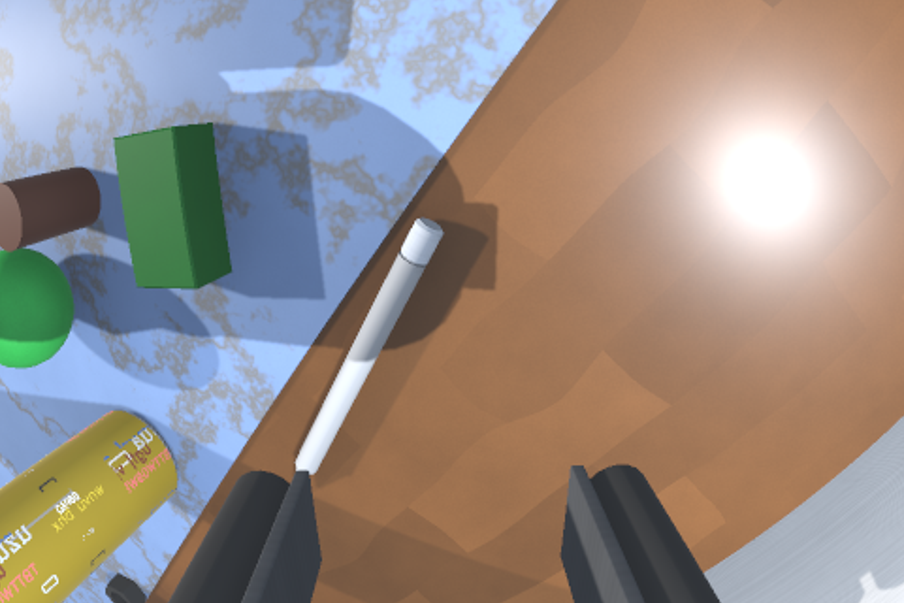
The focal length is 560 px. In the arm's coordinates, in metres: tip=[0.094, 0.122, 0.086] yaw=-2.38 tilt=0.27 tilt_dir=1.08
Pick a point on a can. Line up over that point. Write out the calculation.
Can: at (46, 532)
Spot straight below the gripper: (522, 293)
Error right in the image ≈ -0.163 m
Error up in the image ≈ -0.082 m
Image right, in the arm's axes = (cos(yaw), sin(yaw)) = (cos(-2.38), sin(-2.38)) = (-0.724, -0.690)
Image up, in the arm's axes = (-sin(yaw), cos(yaw)) = (0.690, -0.724)
Move = error right · image right + error up · image up = -0.163 · (-0.724, -0.690) + (-0.082) · (0.690, -0.724) = (0.061, 0.172) m
New position = tip + move = (0.094, 0.122) + (0.061, 0.172) = (0.155, 0.294) m
Distance to move = √(0.061² + 0.172²) = 0.182 m
Lined up already (within 0.02 m)? 0.182 ≥ 0.02, so no
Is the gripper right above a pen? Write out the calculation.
Pen: at (370, 340)
Spot straight below the gripper: (522, 293)
Error right in the image ≈ -0.049 m
Error up in the image ≈ -0.017 m
Image right, in the arm's axes = (cos(yaw), sin(yaw)) = (cos(-2.38), sin(-2.38)) = (-0.724, -0.690)
Image up, in the arm's axes = (-sin(yaw), cos(yaw)) = (0.690, -0.724)
Move = error right · image right + error up · image up = -0.049 · (-0.724, -0.690) + (-0.017) · (0.690, -0.724) = (0.024, 0.046) m
New position = tip + move = (0.094, 0.122) + (0.024, 0.046) = (0.118, 0.168) m
Distance to move = √(0.024² + 0.046²) = 0.052 m
Lined up (within 0.02 m)? 0.052 ≥ 0.02, so no
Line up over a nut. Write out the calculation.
Nut: at (129, 592)
Spot straight below the gripper: (522, 293)
Error right in the image ≈ -0.237 m
Error up in the image ≈ -0.223 m
Image right, in the arm's axes = (cos(yaw), sin(yaw)) = (cos(-2.38), sin(-2.38)) = (-0.724, -0.690)
Image up, in the arm's axes = (-sin(yaw), cos(yaw)) = (0.690, -0.724)
Move = error right · image right + error up · image up = -0.237 · (-0.724, -0.690) + (-0.223) · (0.690, -0.724) = (0.018, 0.325) m
New position = tip + move = (0.094, 0.122) + (0.018, 0.325) = (0.112, 0.447) m
Distance to move = √(0.018² + 0.325²) = 0.325 m
Lined up already (within 0.02 m)? 0.325 ≥ 0.02, so no
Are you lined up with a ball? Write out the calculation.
Ball: at (17, 308)
Spot straight below the gripper: (522, 293)
Error right in the image ≈ -0.196 m
Error up in the image ≈ -0.008 m
Image right, in the arm's axes = (cos(yaw), sin(yaw)) = (cos(-2.38), sin(-2.38)) = (-0.724, -0.690)
Image up, in the arm's axes = (-sin(yaw), cos(yaw)) = (0.690, -0.724)
Move = error right · image right + error up · image up = -0.196 · (-0.724, -0.690) + (-0.008) · (0.690, -0.724) = (0.136, 0.141) m
New position = tip + move = (0.094, 0.122) + (0.136, 0.141) = (0.230, 0.263) m
Distance to move = √(0.136² + 0.141²) = 0.196 m
Lined up (within 0.02 m)? 0.196 ≥ 0.02, so no
